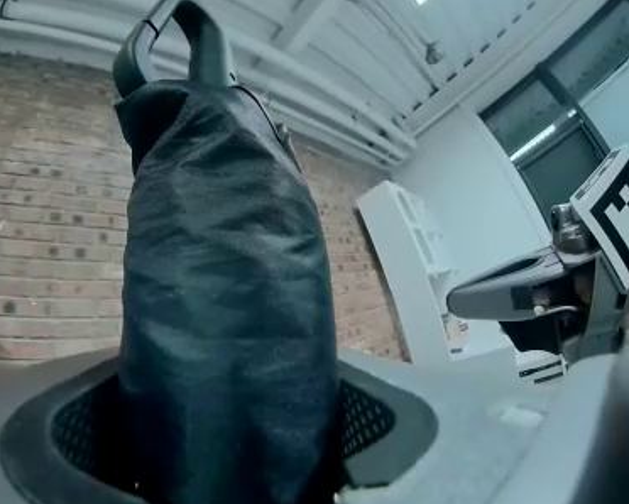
Is the point at (332, 154) less than 3 m out from the lens? (Y/N)
Answer:
Y
Distance from camera to the point at (416, 159): does it exceed 2.1 m? (Y/N)
Answer:
Y
Between the point at (376, 306) and the point at (63, 224), which is at greater depth?
Answer:
point at (376, 306)
Need to know how much deeper the point at (100, 278) is than the point at (230, 281). Measure in m. Digits only.
Answer:
0.52
